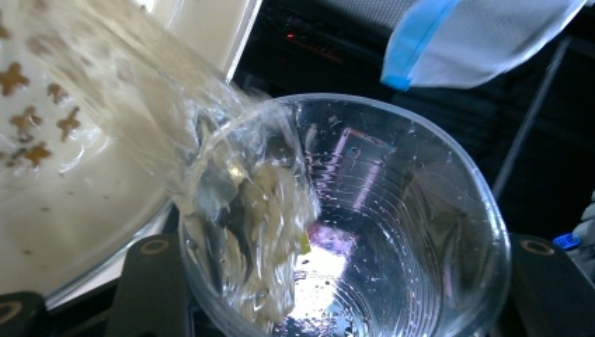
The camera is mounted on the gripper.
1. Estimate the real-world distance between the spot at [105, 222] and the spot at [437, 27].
8.8 inches
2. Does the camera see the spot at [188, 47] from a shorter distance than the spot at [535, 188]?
yep
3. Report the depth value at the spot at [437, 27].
8.1 inches
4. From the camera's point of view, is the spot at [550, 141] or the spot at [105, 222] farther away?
the spot at [550, 141]
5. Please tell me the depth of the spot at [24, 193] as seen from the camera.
3.2 inches
